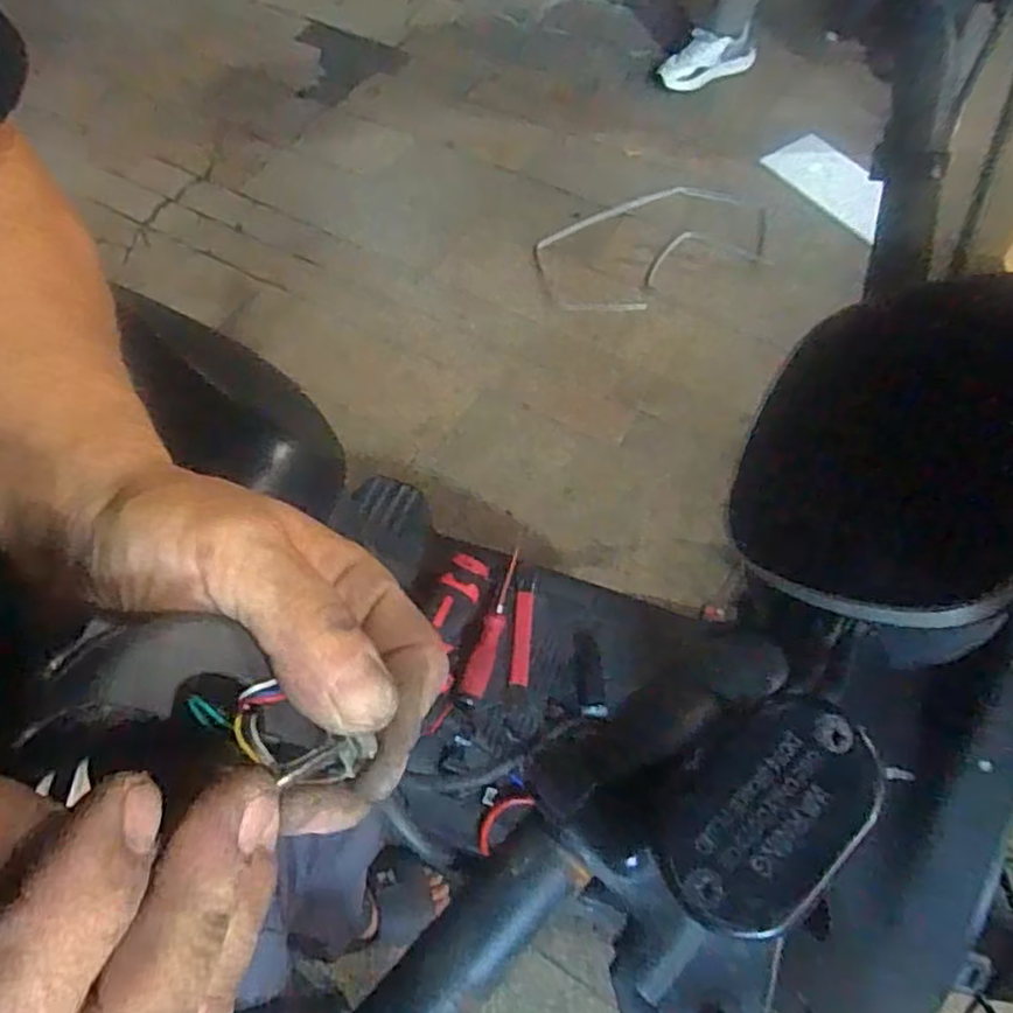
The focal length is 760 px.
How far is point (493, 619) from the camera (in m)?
0.88
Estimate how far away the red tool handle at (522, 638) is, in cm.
90.4
